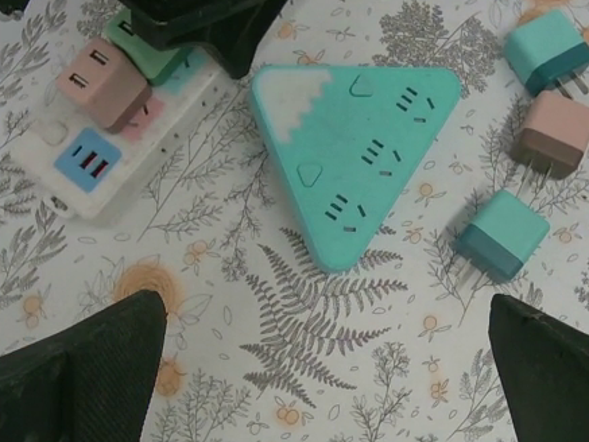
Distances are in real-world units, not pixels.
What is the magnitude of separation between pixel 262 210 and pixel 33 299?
0.166m

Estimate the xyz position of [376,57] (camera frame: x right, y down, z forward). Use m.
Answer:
(0.060, -0.118, 0.382)

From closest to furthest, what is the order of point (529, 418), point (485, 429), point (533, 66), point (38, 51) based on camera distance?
point (529, 418)
point (485, 429)
point (533, 66)
point (38, 51)

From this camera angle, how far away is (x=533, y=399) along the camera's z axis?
0.363 ft

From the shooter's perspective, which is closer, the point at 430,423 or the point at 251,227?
the point at 430,423

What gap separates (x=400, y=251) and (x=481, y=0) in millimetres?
198

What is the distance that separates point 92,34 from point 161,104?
0.103 metres

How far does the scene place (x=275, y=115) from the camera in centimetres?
32.7

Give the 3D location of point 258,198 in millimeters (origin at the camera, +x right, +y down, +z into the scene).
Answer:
(-25, -15, 365)

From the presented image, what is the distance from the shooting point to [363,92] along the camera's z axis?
1.087 ft

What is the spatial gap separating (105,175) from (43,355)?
0.266 m

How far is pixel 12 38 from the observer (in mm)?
410

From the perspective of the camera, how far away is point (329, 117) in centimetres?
32.9

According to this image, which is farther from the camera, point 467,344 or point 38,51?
point 38,51

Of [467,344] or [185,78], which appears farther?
[185,78]

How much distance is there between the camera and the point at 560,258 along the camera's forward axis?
1.109 ft

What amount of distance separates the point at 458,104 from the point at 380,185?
9.6 cm

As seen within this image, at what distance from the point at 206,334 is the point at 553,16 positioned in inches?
12.38

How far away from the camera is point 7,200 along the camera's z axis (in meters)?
0.381

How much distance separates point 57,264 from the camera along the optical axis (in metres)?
0.367

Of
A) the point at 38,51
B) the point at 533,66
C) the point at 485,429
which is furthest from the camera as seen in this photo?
the point at 38,51

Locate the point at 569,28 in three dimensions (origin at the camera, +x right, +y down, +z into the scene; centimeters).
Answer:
(18.4, -12.9, 34.6)

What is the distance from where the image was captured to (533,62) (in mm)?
344
